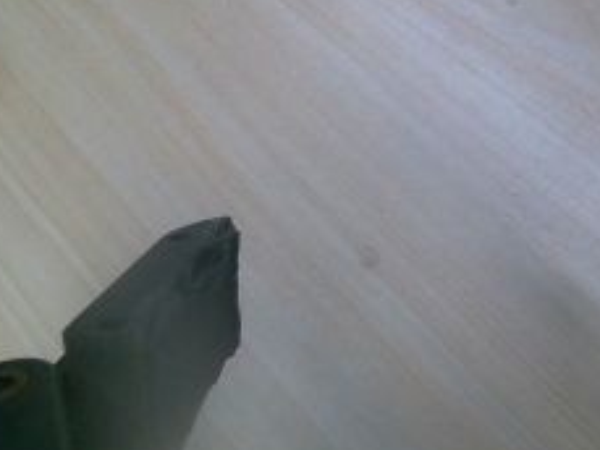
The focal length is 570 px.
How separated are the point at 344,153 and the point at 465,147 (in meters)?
0.04

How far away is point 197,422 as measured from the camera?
171 millimetres

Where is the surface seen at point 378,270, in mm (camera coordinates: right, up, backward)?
(22, -13, -158)

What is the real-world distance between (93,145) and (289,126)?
7.0 cm

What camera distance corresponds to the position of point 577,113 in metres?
0.14

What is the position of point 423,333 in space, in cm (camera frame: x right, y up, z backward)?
(3.4, -2.9, -15.1)

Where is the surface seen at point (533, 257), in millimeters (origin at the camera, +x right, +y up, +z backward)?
(62, -9, -143)

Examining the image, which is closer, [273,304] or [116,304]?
[116,304]

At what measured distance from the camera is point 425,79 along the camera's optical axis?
0.16 m

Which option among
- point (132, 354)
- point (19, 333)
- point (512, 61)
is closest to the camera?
point (132, 354)

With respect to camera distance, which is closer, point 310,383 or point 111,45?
point 310,383

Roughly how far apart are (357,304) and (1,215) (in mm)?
130

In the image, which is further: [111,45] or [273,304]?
[111,45]

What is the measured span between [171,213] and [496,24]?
0.374ft

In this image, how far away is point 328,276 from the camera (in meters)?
0.16

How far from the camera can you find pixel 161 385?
7.5 centimetres

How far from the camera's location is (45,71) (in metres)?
0.21

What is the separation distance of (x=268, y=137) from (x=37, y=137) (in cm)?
8.7

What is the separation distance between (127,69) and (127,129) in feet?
0.07

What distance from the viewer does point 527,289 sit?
0.14 meters

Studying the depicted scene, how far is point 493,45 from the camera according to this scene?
0.15m

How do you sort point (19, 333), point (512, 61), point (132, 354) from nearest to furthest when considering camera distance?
point (132, 354)
point (512, 61)
point (19, 333)

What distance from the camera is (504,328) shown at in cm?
14.3
